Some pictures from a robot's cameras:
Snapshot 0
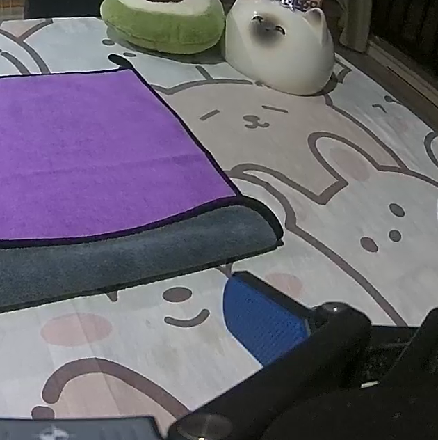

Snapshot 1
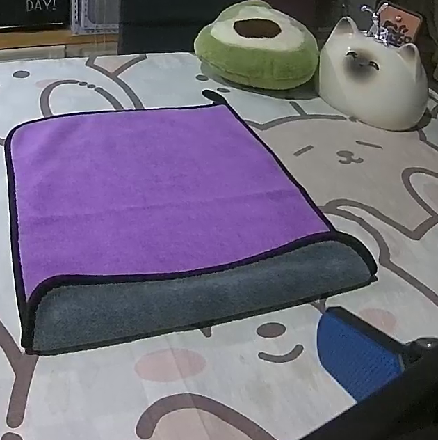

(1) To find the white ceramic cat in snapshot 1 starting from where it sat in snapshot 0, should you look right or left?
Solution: right
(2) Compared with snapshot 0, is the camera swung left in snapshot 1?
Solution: yes
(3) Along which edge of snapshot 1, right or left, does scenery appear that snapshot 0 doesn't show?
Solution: left
